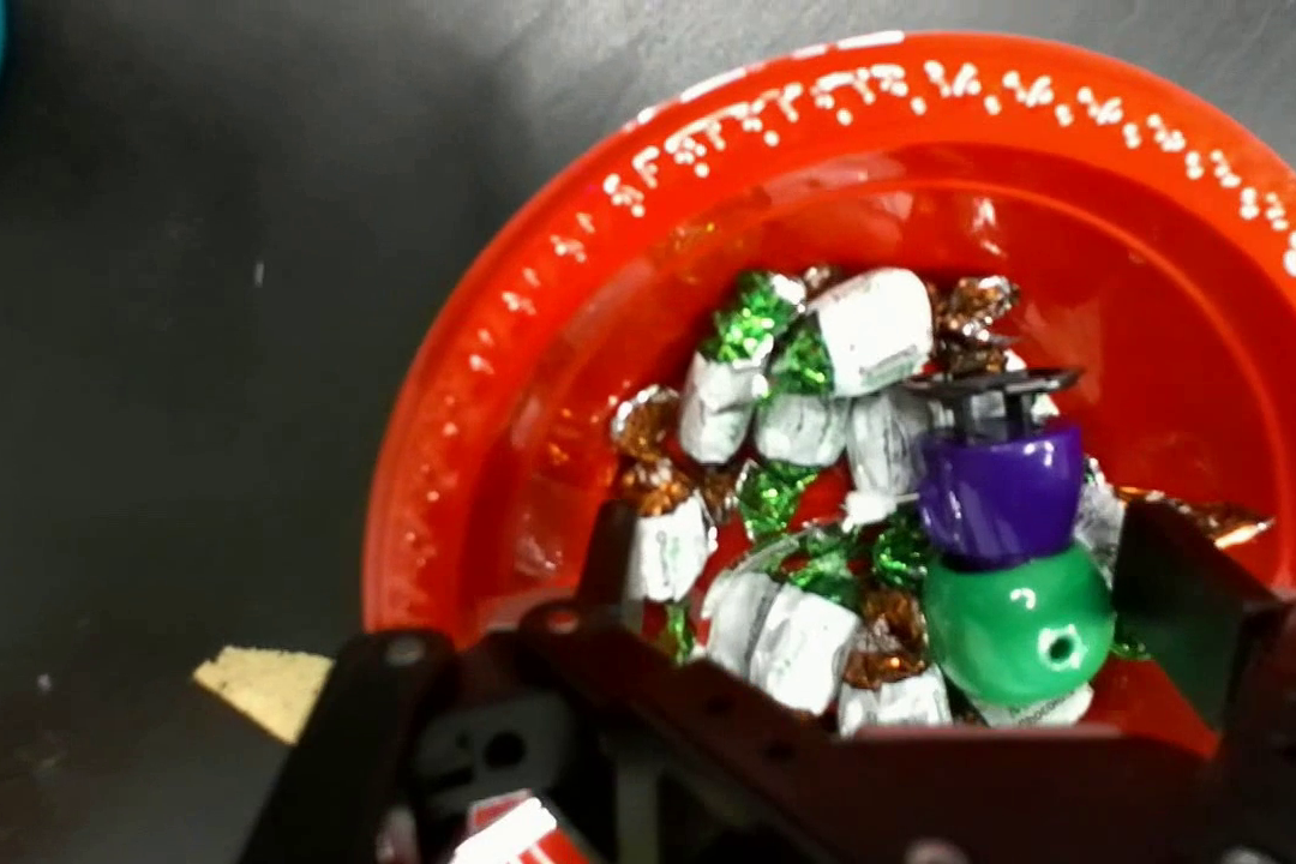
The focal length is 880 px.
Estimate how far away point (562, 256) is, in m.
0.127
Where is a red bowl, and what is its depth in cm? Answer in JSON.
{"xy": [925, 151], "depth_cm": 13.1}
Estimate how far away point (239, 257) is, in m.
0.169
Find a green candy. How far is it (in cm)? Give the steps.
Position in the image: (755, 319)
Opposite edges: (728, 361), (781, 274)
Apparent size = √((781 - 728)² + (361 - 274)²) = 102 px
Physical size ≈ 1.8 cm
Depth = focal length · physical size / apparent size = 880 · 1.8 / 102 = 15.5 cm
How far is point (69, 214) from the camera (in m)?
0.165
